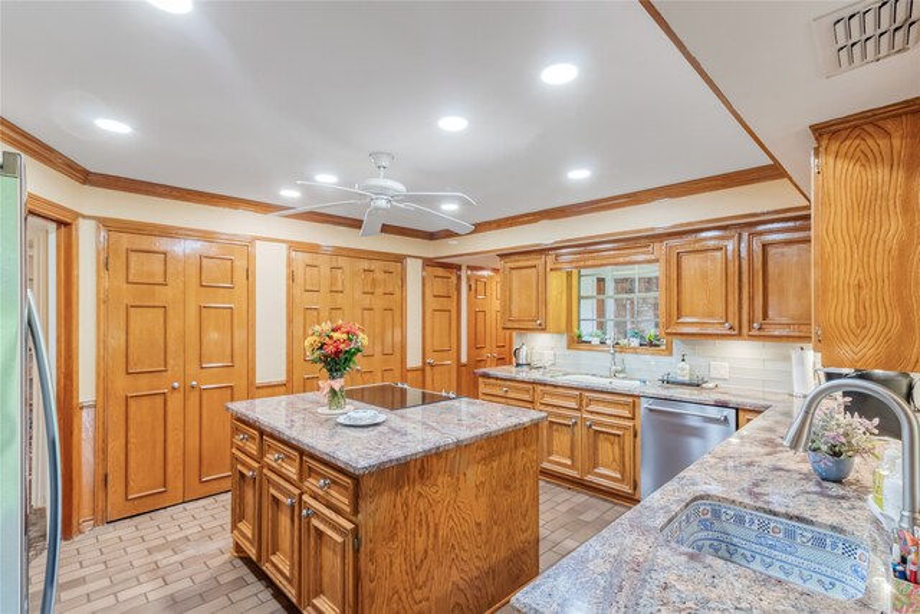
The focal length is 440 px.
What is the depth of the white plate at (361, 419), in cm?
229.7
